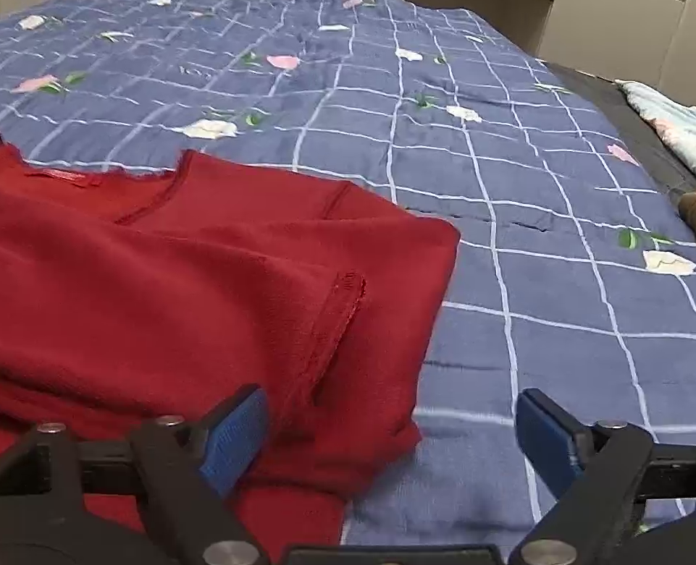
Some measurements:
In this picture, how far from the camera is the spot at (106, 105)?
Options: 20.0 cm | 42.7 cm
42.7 cm
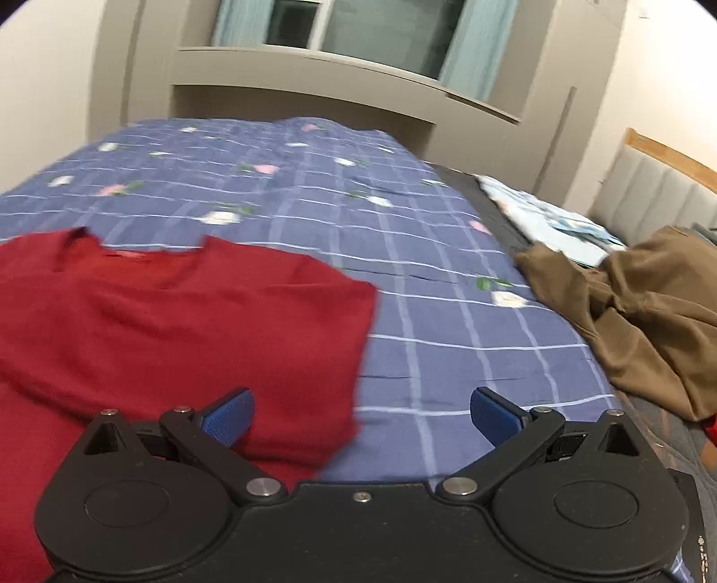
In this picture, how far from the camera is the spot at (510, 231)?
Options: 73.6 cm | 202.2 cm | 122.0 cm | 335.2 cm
73.6 cm
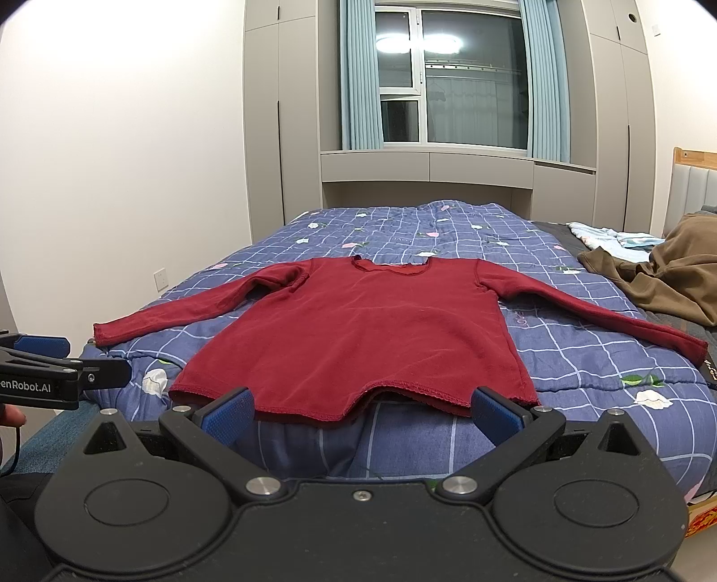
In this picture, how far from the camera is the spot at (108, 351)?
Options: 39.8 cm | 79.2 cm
39.8 cm
